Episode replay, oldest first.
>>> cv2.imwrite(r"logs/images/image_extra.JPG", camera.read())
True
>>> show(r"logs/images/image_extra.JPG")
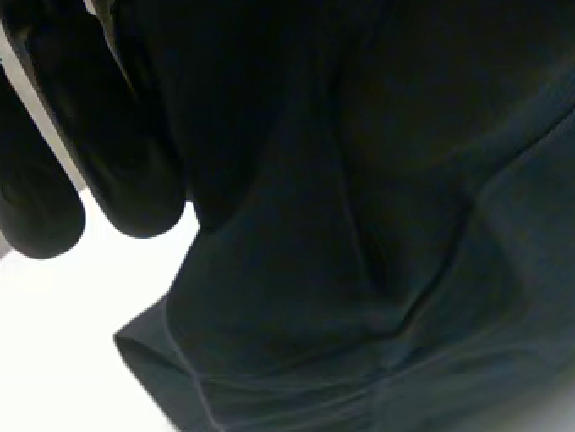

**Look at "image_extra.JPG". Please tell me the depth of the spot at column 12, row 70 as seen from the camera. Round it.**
The depth is 68 cm.

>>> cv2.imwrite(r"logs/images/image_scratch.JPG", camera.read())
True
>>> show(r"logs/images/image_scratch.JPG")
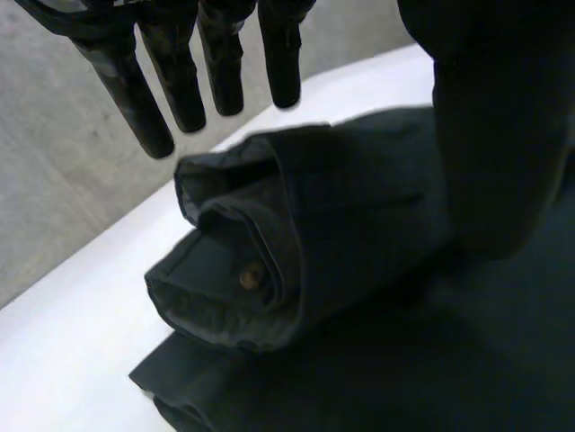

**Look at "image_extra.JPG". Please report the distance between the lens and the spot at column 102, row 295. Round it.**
52 cm from the camera.

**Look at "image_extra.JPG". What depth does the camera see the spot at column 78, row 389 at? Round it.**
Somewhere near 43 cm.

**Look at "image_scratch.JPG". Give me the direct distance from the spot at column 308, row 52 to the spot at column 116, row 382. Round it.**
~92 cm

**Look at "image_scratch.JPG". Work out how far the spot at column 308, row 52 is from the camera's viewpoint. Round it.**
I'd estimate 97 cm.

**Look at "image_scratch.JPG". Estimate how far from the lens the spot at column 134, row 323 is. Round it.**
34 cm or so.

